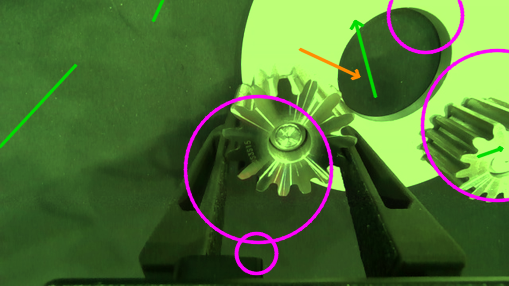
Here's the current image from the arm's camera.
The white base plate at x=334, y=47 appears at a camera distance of 11.4cm.
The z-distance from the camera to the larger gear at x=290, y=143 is 10.2cm.
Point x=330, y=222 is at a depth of 16.5cm.
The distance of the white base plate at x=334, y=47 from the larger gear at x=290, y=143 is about 4.8cm.
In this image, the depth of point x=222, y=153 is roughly 10.0cm.
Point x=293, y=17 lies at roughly 10.7cm from the camera.
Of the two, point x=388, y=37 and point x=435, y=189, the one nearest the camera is point x=388, y=37.
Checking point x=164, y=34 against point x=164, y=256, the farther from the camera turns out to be point x=164, y=34.
